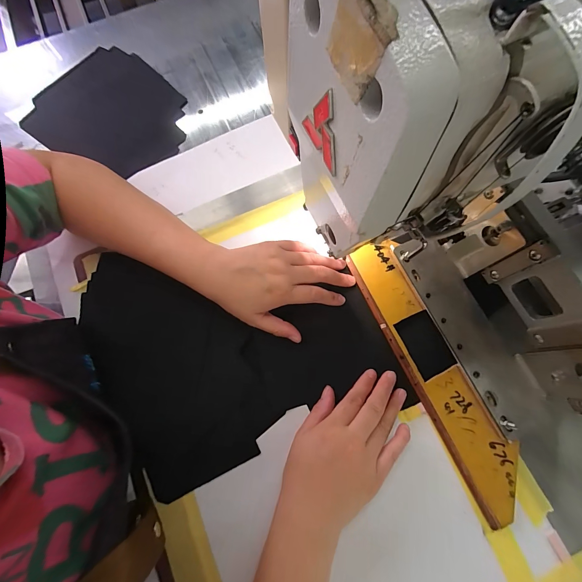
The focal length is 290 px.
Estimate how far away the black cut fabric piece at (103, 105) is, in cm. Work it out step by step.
Opposite edges: (63, 74), (172, 156)
Physical size ≈ 19.3 cm
Size in the image = √((172 - 63)² + (156 - 74)²) = 136 px
Depth = focal length · physical size / size in the image = 290 · 19.3 / 136 = 41.2 cm
